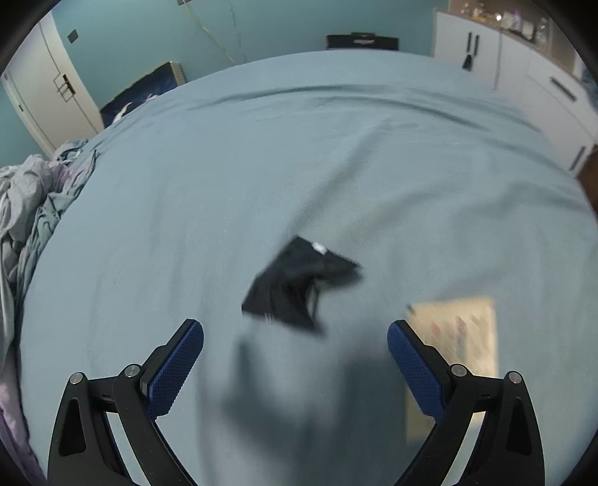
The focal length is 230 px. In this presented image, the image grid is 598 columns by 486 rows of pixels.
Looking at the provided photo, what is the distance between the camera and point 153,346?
0.148m

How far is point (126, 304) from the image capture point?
16.8 centimetres

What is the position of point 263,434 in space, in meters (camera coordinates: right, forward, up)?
(-0.021, 0.113, -0.114)

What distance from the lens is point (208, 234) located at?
18.7 cm

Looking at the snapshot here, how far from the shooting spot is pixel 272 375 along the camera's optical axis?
131 mm

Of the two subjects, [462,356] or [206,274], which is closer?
[462,356]

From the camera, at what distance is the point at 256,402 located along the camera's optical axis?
4.86 inches

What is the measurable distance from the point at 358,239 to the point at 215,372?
0.452 ft

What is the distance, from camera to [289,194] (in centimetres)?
19.2

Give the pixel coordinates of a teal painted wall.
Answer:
[149,33]

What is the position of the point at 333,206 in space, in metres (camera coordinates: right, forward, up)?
(0.029, 0.181, 0.039)

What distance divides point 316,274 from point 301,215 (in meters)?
0.058

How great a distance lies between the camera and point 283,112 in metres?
0.261

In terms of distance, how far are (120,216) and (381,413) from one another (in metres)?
0.331

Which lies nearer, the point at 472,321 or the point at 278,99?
the point at 472,321

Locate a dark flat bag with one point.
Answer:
(361, 42)

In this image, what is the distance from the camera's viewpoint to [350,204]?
0.587 ft

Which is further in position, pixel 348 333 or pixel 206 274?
pixel 206 274

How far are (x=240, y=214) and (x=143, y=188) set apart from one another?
16.4 cm
